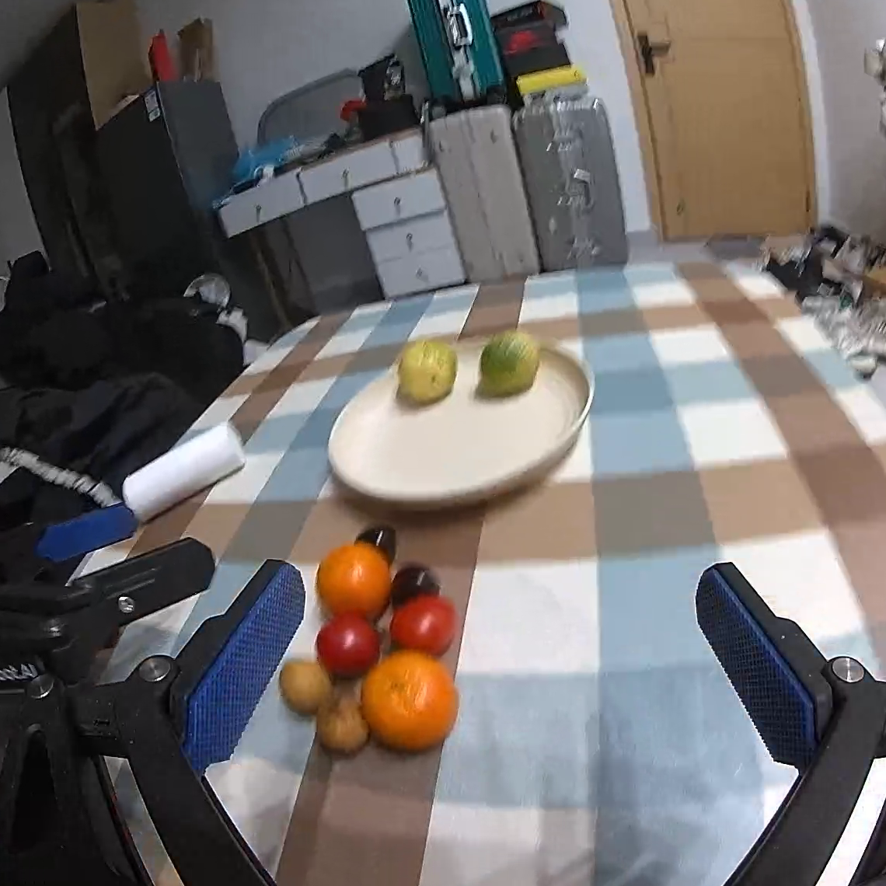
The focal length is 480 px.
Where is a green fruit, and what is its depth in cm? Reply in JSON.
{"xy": [510, 357], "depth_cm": 35.6}
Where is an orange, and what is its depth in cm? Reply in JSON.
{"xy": [406, 693], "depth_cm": 16.4}
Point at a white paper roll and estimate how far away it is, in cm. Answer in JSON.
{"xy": [212, 455], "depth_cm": 36.4}
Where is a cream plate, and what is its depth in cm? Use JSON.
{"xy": [467, 448], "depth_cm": 33.6}
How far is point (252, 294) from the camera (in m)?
2.030
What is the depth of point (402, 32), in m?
1.577
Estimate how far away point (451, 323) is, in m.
0.544
